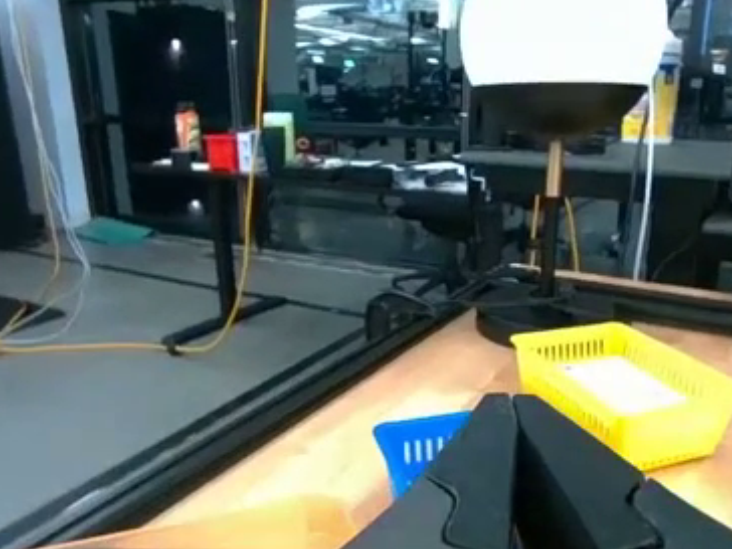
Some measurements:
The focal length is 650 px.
Along the viewing direction, how far away is the surface at (354,238)? Give it in centimeters.
Answer: 442 centimeters.
distance from camera to the surface at (246,208)? Give it in centimeters.
Answer: 276 centimeters.
Give me the range from the camera to the surface at (196,539). Give it in centimeters.
Answer: 29 centimeters.
Which has the larger depth value, the surface at (184,33) or the surface at (240,139)?
Answer: The surface at (184,33).
